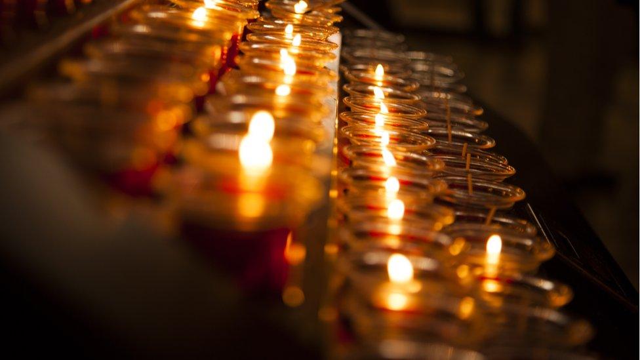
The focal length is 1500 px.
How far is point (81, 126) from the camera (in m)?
0.667
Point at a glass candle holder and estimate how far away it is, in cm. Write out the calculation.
Position in the image: (265, 104)
Edges: (206, 100), (328, 111)
Size in the image = sqrt((328 - 206)^2 + (111 - 100)^2) = 122 px
Real size ≈ 6.3 cm
Depth = focal length * real size / size in the image = 1500 * 6.3 / 122 = 77.5 cm
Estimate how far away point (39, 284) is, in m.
0.599
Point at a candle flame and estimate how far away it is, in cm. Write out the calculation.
Position in the image: (258, 144)
Edges: (252, 172), (263, 111)
Size in the image = sqrt((263 - 252)^2 + (172 - 111)^2) = 62 px
Real size ≈ 2.8 cm
Depth = focal length * real size / size in the image = 1500 * 2.8 / 62 = 67.7 cm
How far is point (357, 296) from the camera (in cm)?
65.4
